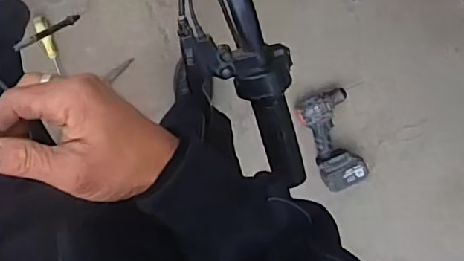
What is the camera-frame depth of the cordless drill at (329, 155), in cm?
142.0
